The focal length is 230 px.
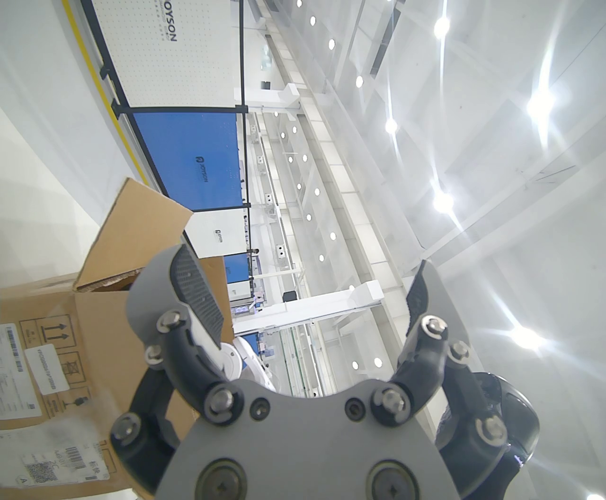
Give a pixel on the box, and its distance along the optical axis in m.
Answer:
(102, 341), 0.206 m

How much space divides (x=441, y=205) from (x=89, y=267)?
5187 millimetres

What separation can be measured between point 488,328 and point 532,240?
5.620ft

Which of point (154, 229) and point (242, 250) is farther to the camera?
point (242, 250)

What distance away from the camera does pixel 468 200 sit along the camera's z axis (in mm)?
4127

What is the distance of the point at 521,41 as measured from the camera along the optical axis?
9.725ft

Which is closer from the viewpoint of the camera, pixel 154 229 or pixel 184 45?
pixel 154 229

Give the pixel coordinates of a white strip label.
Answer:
(45, 367)

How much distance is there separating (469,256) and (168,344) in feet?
16.78

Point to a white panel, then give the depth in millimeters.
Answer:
(155, 57), 1685 millimeters

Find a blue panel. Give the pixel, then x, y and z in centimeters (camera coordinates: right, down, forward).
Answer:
(189, 160), at (-136.4, -101.4, 251.6)

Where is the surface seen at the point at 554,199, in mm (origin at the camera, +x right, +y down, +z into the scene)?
(3556, -739, 3006)

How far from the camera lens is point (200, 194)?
9.721 ft

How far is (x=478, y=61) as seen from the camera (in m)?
3.60

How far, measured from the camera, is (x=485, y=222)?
3963 millimetres

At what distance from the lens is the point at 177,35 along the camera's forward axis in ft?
5.27

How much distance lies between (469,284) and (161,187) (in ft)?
17.29

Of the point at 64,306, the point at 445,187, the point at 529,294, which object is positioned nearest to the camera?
the point at 64,306

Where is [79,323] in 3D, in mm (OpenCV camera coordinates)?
(-220, 70, 202)

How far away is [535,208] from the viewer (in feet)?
10.62

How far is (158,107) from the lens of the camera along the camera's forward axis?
2.00 m

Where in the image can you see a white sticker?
[52, 466]
